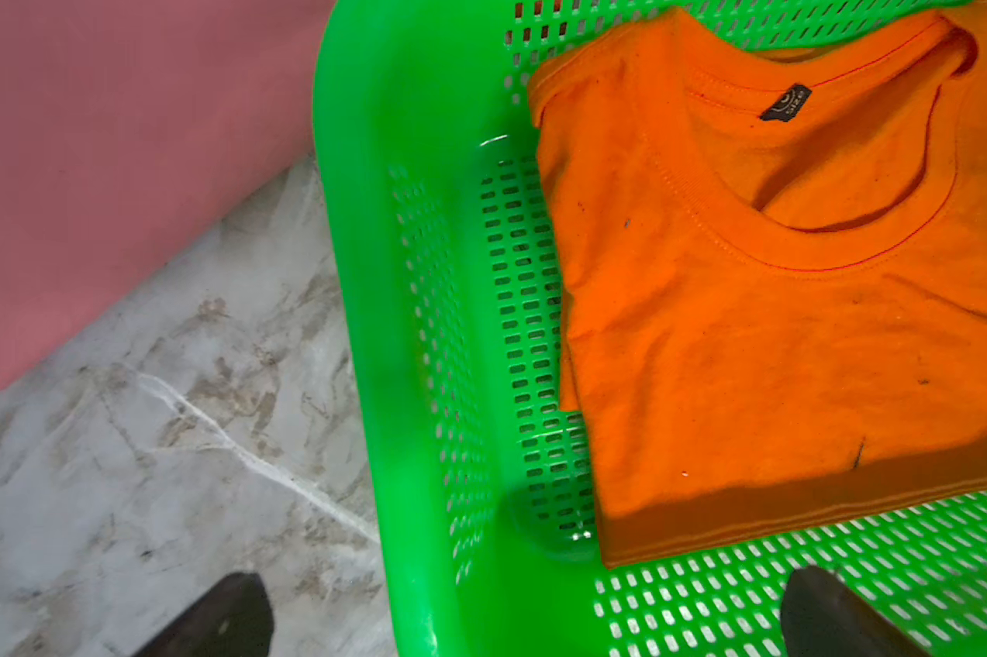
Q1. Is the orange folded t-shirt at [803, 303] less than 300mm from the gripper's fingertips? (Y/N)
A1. Y

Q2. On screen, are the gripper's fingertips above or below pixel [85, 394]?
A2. Below

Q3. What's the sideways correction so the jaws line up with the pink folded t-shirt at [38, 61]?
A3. 220mm left

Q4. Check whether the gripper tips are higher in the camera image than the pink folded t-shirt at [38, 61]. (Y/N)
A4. N

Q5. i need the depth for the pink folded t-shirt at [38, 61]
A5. 232mm

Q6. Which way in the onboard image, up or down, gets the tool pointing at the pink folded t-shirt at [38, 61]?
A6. Up

